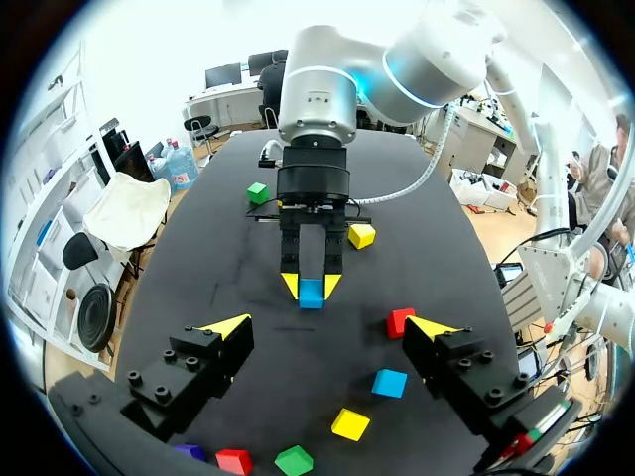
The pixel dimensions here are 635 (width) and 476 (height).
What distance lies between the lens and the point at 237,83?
6.885 ft

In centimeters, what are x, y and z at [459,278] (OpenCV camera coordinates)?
(23.0, 6.2, 30.7)

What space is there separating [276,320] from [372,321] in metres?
0.129

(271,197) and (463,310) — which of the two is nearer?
(463,310)

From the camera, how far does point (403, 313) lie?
24.1cm

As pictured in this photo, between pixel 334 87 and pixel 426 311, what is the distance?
0.318 m

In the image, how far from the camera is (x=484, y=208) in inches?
64.28

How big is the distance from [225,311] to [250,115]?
3.258 meters

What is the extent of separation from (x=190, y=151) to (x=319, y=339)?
2052 mm

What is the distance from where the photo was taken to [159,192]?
37.90 inches

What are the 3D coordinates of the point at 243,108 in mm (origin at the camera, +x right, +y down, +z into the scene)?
(-1259, -2019, 2493)

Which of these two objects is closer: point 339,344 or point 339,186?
point 339,186

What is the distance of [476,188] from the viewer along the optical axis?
4.967ft

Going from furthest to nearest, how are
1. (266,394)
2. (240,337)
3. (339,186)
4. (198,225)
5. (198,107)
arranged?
(198,107) > (198,225) > (266,394) > (339,186) > (240,337)

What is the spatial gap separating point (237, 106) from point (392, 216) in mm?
3237

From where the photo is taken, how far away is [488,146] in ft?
4.579

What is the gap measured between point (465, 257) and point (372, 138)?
492 millimetres

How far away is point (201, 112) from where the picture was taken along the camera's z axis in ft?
7.440

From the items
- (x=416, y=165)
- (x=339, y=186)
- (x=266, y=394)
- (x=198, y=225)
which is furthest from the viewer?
(x=416, y=165)

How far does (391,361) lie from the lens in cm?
22.8

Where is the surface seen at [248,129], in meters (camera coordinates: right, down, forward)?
(-1.118, -1.609, 2.509)

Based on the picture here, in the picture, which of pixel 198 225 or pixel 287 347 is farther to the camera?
pixel 198 225

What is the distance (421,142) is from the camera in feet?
7.618
